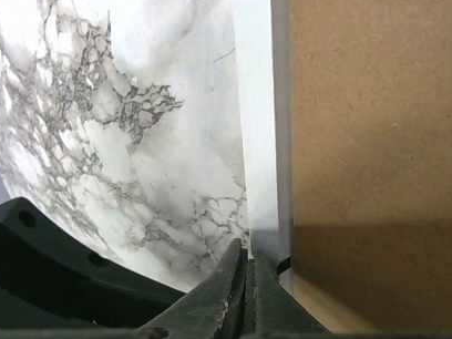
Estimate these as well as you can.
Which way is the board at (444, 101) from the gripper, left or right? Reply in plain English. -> That's right.
